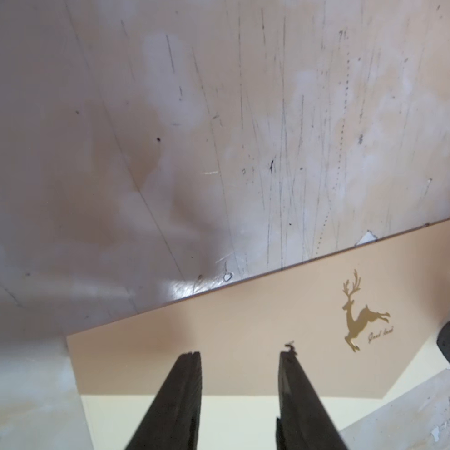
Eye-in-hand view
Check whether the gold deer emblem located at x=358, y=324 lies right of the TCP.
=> yes
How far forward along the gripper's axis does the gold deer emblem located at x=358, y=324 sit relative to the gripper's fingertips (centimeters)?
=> 5 centimeters
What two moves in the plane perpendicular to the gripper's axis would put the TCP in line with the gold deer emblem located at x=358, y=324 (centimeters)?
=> right: 6 centimeters, then down: 4 centimeters
